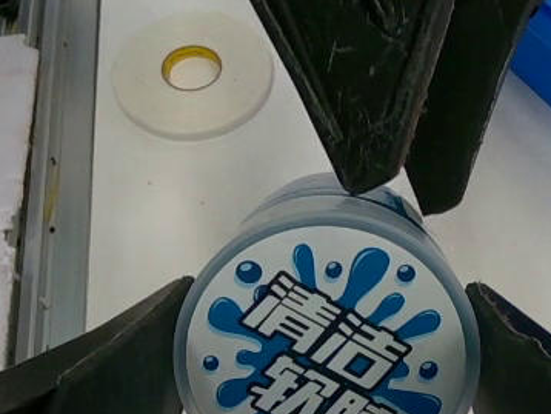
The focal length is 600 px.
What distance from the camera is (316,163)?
1.318ft

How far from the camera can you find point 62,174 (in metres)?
0.416

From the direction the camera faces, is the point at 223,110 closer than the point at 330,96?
No

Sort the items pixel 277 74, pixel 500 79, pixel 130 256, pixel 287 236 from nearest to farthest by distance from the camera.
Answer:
pixel 287 236, pixel 500 79, pixel 130 256, pixel 277 74

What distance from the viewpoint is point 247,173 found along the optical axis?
403mm

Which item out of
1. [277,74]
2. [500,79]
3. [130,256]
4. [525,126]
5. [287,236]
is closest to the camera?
[287,236]

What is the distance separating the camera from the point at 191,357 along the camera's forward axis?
0.413 feet

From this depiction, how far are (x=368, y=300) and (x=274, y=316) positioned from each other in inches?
0.75

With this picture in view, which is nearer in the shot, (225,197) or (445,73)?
(445,73)

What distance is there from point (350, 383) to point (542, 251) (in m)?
0.281

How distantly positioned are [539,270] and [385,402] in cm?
27.0

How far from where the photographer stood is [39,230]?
1.305 feet

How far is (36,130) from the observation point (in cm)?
43.5

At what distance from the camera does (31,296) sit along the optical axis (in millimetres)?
376

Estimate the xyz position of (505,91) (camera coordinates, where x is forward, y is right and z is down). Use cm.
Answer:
(42.1, 16.6, -8.4)

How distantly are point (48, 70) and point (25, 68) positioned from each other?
15 mm

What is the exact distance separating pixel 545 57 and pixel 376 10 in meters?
0.314

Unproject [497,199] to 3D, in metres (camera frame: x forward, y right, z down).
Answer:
(0.379, 0.145, -0.005)

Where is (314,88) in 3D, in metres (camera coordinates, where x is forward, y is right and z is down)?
(0.132, 0.009, -0.026)

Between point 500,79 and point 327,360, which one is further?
point 500,79

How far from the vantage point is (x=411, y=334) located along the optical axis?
119 millimetres

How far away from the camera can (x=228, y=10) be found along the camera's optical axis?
0.474 meters

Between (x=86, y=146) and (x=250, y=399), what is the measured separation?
13.08 inches
